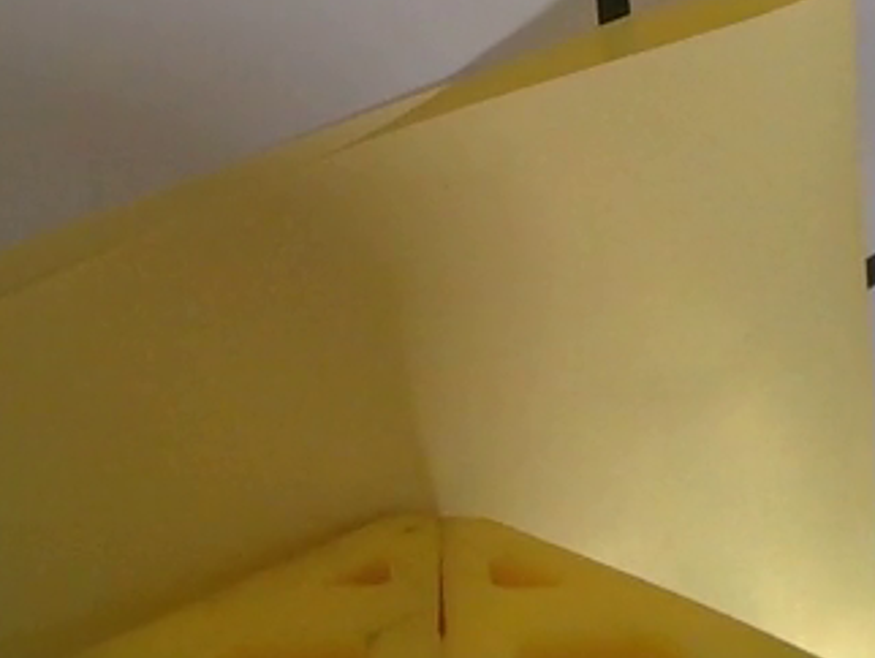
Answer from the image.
- Determine how far the end effector tips are from the sheet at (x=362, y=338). Answer in centimetres. Number only.
= 2.5
